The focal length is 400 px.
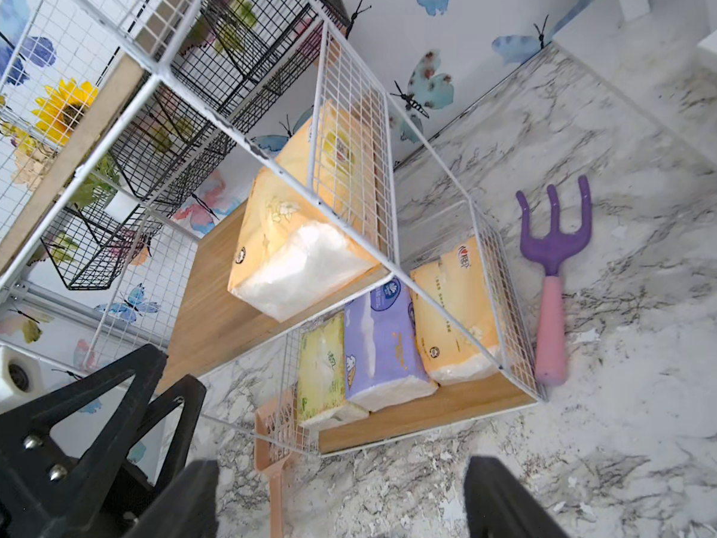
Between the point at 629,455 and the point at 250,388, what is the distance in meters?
0.556

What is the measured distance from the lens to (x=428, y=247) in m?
0.580

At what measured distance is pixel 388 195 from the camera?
0.285 meters

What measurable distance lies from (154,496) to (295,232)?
0.148m

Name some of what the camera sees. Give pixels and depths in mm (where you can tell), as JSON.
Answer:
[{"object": "light orange box", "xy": [460, 310]}, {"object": "yellow-green", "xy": [323, 366], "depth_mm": 528}]

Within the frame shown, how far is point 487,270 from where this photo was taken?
420 mm

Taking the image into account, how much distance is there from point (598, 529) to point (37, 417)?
0.392m

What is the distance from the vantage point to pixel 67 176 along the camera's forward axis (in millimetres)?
187

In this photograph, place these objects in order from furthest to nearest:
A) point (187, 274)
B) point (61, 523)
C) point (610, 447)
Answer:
point (187, 274) → point (610, 447) → point (61, 523)

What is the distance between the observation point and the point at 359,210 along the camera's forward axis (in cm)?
24.3

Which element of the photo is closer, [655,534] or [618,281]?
[655,534]

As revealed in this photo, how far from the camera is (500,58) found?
2.065 ft

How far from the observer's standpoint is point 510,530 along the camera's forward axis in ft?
0.262

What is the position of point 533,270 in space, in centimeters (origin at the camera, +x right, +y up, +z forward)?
(19.3, 0.0, 46.3)

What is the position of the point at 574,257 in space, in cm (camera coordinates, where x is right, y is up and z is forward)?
(22.5, 1.2, 44.0)

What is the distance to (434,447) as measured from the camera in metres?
0.450

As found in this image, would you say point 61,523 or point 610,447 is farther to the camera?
point 610,447

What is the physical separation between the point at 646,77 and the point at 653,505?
15.75 inches
